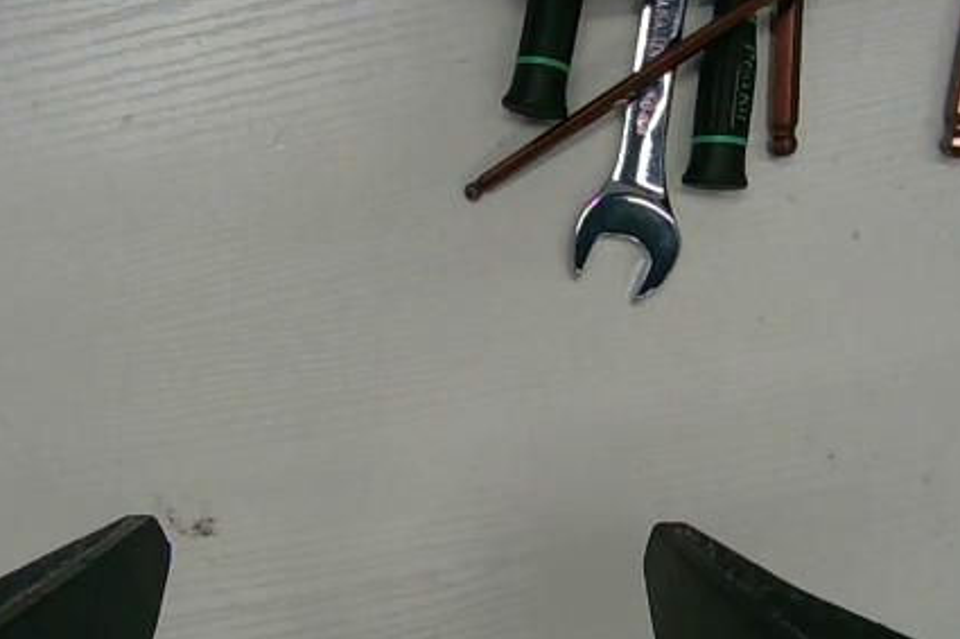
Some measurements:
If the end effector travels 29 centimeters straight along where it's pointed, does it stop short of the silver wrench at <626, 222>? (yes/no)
no
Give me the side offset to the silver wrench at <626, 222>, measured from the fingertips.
right 6.3 centimeters
